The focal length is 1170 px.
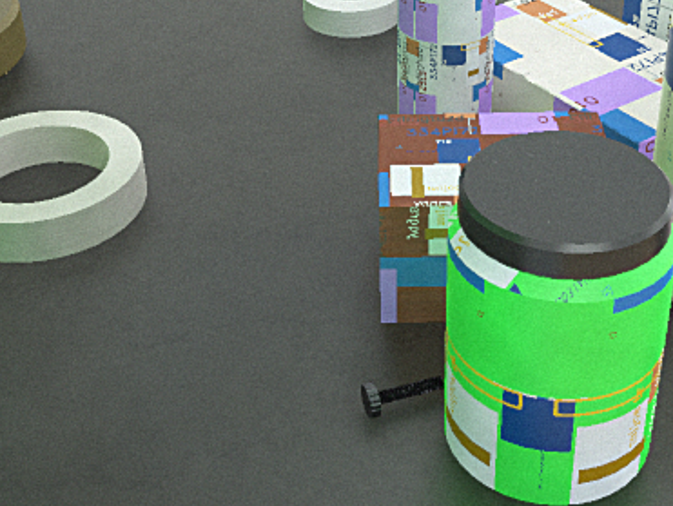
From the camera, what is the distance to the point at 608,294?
39.0 centimetres

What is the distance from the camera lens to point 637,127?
23.36 inches

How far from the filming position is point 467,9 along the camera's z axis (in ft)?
1.961

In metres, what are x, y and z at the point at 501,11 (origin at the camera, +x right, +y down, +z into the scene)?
(0.101, -0.148, 0.706)

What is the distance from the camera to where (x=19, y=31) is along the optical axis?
753mm

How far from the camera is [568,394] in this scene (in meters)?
0.414

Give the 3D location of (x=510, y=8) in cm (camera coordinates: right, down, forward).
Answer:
(10.8, -15.1, 71.0)

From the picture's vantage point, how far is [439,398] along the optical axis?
1.650 ft

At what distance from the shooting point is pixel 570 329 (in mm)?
396

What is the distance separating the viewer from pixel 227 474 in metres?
0.474

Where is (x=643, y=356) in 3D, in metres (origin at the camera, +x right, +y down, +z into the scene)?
(0.108, 0.036, 0.415)

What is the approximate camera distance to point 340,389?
1.672 ft
